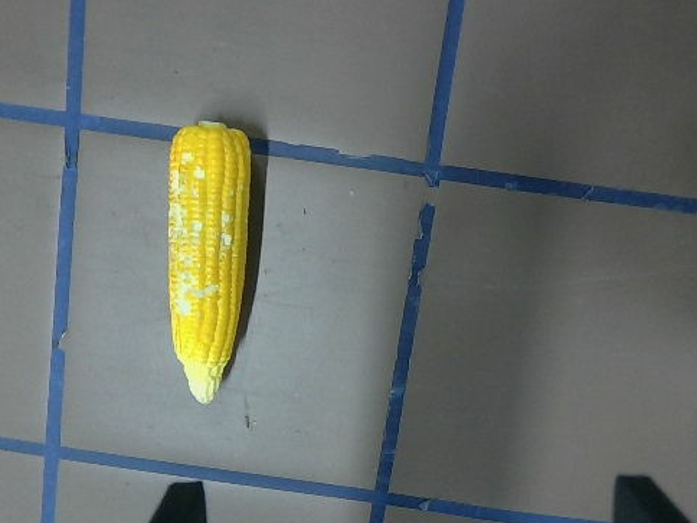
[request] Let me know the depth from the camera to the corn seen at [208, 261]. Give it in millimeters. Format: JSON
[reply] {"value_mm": 406}
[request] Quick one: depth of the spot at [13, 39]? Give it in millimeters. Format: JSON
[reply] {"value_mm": 429}
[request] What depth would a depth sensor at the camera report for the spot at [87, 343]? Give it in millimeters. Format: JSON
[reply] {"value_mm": 468}
